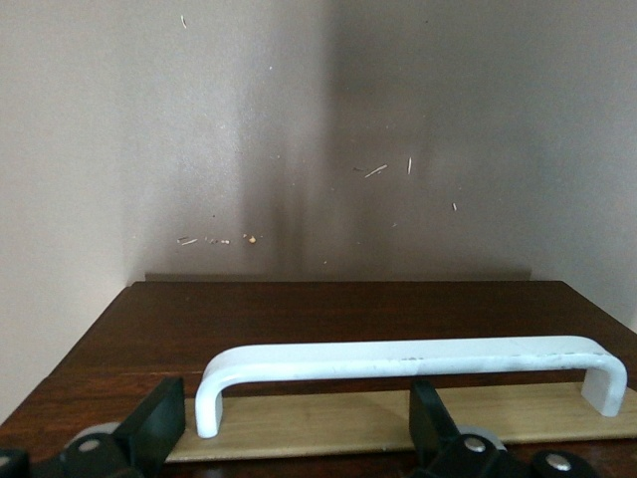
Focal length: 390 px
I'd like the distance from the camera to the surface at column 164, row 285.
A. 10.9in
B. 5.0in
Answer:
A
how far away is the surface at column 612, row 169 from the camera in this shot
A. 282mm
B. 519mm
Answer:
A
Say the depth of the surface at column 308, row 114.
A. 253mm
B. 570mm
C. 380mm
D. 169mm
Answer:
A
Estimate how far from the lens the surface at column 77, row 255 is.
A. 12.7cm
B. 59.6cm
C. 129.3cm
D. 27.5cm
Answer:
D
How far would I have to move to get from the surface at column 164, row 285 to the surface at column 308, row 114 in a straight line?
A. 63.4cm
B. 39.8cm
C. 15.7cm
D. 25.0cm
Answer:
C
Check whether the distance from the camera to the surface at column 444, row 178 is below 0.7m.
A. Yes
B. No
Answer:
A
